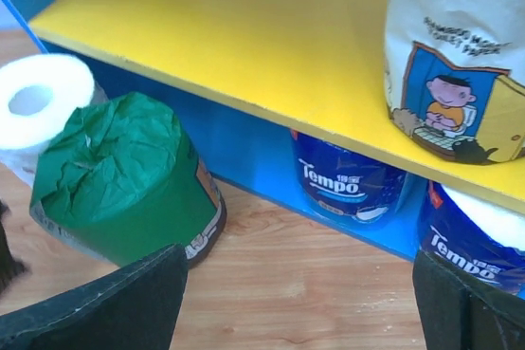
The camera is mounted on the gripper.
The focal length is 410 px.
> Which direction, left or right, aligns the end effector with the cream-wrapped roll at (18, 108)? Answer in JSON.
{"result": "left"}
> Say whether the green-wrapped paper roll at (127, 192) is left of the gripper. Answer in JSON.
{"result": true}
